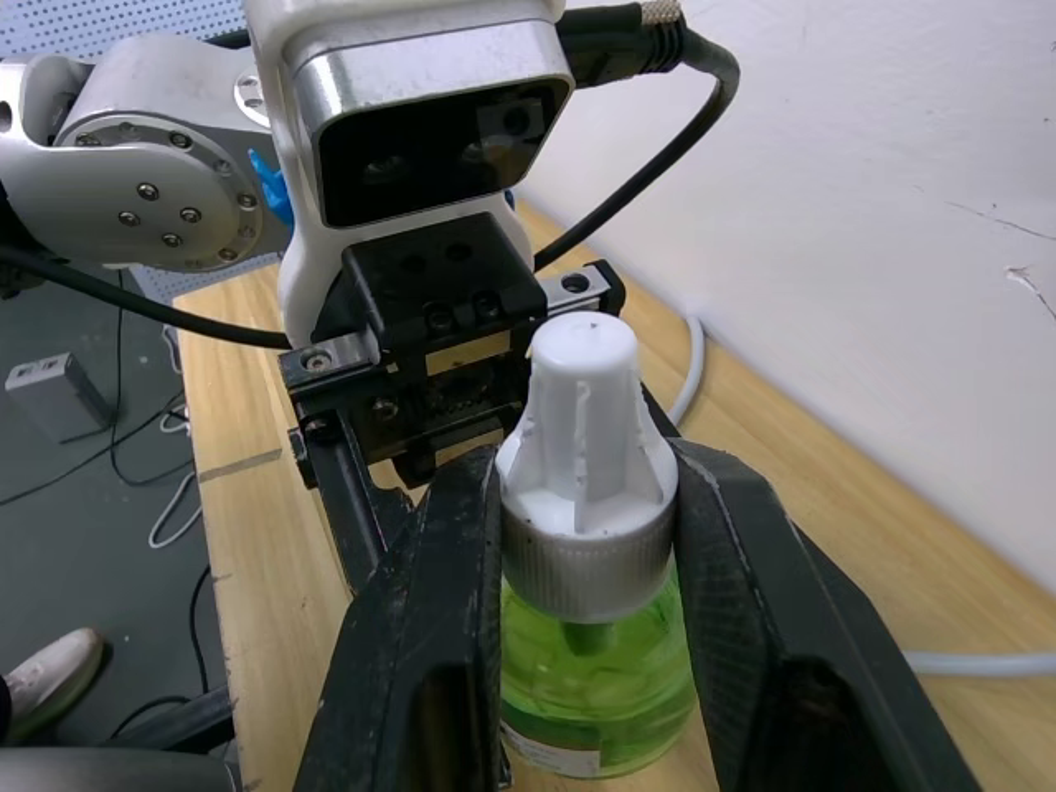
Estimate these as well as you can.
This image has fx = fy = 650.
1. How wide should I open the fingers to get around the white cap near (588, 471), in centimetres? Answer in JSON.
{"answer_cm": 2.4}
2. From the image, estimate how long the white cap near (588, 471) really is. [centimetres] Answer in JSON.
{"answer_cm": 4.5}
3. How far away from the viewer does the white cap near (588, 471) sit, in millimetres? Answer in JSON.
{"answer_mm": 84}
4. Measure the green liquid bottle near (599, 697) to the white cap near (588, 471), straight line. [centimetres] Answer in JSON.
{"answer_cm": 4.3}
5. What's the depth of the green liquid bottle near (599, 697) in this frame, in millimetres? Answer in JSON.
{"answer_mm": 102}
